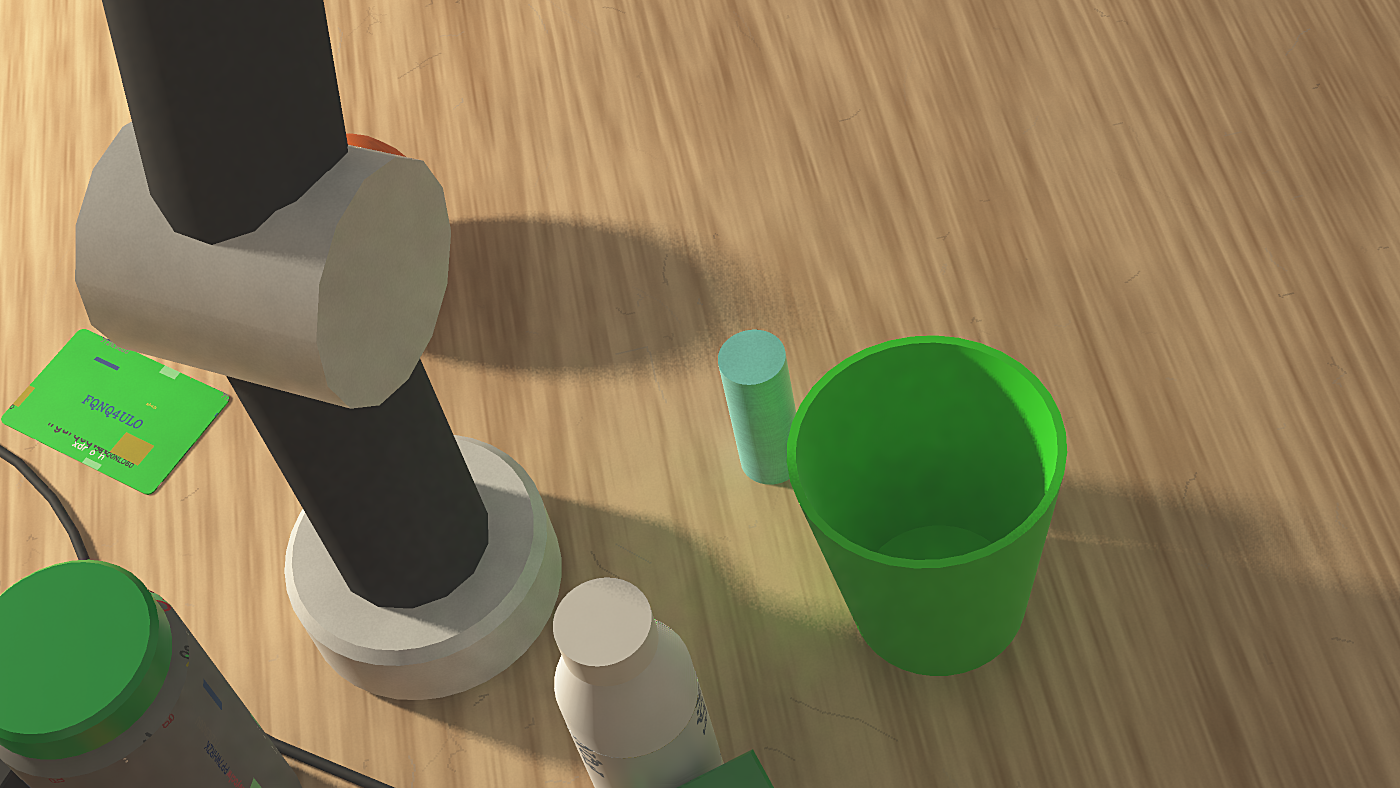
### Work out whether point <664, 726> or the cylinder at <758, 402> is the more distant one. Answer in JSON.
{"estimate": "cylinder at <758, 402>"}

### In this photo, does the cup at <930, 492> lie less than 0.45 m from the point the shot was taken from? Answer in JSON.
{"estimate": false}

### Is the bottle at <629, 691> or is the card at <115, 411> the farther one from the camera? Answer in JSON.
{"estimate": "card"}

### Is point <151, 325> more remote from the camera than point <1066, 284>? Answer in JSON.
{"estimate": false}

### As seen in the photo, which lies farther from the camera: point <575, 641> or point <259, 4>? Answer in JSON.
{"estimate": "point <575, 641>"}

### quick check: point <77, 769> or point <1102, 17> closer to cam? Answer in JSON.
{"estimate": "point <77, 769>"}

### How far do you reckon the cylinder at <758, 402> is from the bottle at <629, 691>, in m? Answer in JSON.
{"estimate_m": 0.147}

